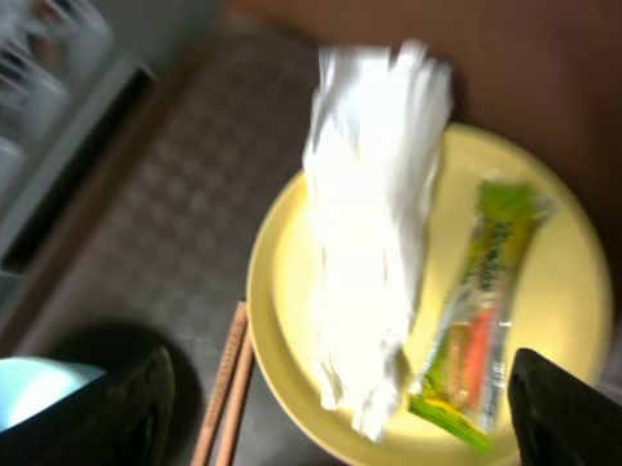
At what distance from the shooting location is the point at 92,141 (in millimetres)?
260

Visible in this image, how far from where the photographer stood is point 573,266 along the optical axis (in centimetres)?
21.0

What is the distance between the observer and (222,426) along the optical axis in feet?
0.81

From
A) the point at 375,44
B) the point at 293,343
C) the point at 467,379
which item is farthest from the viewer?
the point at 375,44

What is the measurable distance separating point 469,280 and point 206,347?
155mm

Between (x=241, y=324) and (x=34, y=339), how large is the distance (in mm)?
134

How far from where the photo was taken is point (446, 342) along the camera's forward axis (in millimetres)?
219

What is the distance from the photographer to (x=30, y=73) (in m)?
0.21

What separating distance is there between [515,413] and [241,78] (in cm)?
24.2

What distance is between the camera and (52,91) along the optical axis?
22.5 centimetres

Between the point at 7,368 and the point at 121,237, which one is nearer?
the point at 7,368

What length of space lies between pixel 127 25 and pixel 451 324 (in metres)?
0.24

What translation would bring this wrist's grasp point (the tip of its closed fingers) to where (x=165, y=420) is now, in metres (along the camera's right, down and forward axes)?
(-0.038, 0.007, 0.001)

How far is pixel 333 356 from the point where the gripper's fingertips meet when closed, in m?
0.14

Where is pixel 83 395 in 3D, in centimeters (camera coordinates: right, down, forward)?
(-3.8, 2.7, 7.2)

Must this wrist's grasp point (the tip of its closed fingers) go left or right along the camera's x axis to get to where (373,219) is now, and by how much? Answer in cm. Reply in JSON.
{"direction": "right", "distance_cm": 2.8}

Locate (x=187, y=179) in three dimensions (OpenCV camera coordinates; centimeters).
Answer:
(-7.6, -3.4, 26.6)

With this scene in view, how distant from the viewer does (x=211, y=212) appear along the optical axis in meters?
0.26

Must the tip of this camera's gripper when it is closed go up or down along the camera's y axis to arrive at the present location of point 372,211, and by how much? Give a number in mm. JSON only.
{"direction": "up", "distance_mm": 46}

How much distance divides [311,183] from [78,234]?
6.05 inches

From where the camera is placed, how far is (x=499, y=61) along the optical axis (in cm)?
24.9

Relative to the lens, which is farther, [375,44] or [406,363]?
[375,44]

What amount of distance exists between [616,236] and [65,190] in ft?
1.06

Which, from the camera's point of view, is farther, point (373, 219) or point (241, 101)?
point (241, 101)

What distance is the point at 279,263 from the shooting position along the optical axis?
242 millimetres

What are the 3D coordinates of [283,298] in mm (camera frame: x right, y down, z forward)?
(-16, 38, 243)

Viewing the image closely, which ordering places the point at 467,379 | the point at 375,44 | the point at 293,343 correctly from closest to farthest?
the point at 467,379
the point at 293,343
the point at 375,44
